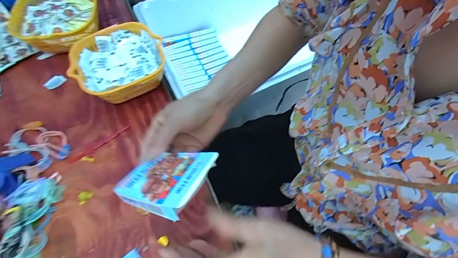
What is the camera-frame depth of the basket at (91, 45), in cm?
41.5
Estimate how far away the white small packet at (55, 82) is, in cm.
43.8
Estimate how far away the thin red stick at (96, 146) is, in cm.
37.8
